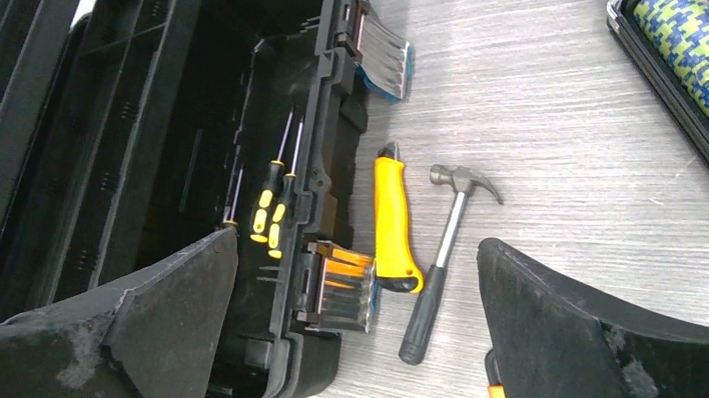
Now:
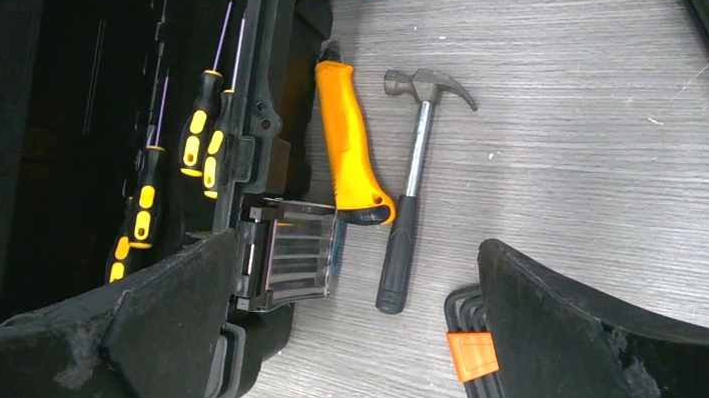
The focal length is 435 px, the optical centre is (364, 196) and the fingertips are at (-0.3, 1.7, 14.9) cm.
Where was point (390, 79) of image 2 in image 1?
[435, 171]
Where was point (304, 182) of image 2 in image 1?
[348, 242]
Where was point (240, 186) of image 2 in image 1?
[301, 227]
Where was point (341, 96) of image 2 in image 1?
[392, 185]
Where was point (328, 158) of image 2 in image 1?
[374, 235]
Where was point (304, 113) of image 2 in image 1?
[345, 187]
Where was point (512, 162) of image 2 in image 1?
[538, 237]
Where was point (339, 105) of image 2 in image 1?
[389, 192]
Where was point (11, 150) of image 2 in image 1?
[140, 213]
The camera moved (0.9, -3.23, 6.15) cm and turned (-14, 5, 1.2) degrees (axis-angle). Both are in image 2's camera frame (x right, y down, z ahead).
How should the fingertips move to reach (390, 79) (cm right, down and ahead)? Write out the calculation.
Match in image 1: (435, 171)
Lens distortion: small
Corrected for the turn = (435, 171) rotated by (14, -5, -1.2) degrees = (397, 60)
Parallax in y = 60 - 79 = -19 px
Pixels from centre = 60 - 196 = -136 px
Depth = (focal length × move down - pixels from centre × move ahead) / parallax = (435 × (-3.23) - (-136) × 6.15) / (-19) = (-1405.05 - (-836.4)) / (-19) = -568.65 / (-19) = 29.9 cm
Right of the camera = (x - centre x) × depth / focal length = (390 - 364) × 29.9 / 435 = 1.8 cm
Down from the camera = (y - centre y) × depth / focal length = (79 - 196) × 29.9 / 435 = -8.0 cm
Offset = (right, down, depth) - fingertips = (1.8, -8.0, 29.9) - (-0.3, 1.7, 14.9) = (2.1, -9.7, 15.0) cm
If I closed now, would that point be between the fingertips? no
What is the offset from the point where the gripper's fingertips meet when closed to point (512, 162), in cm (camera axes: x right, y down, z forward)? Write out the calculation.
Match in image 1: (538, 237)
Lens distortion: small
Corrected for the turn = (538, 237) rotated by (14, -5, -1.2) degrees = (496, 127)
Parallax in y = 127 - 162 = -35 px
Pixels from centre = 127 - 196 = -69 px
Depth = (focal length × move down - pixels from centre × move ahead) / parallax = (435 × (-3.23) - (-69) × 6.15) / (-35) = (-1405.05 - (-424.35)) / (-35) = -980.7 / (-35) = 28.0 cm
Right of the camera = (x - centre x) × depth / focal length = (512 - 364) × 28.0 / 435 = 9.5 cm
Down from the camera = (y - centre y) × depth / focal length = (162 - 196) × 28.0 / 435 = -2.2 cm
Offset = (right, down, depth) - fingertips = (9.5, -2.2, 28.0) - (-0.3, 1.7, 14.9) = (9.8, -3.9, 13.1) cm
If I closed now, would that point be between the fingertips? no
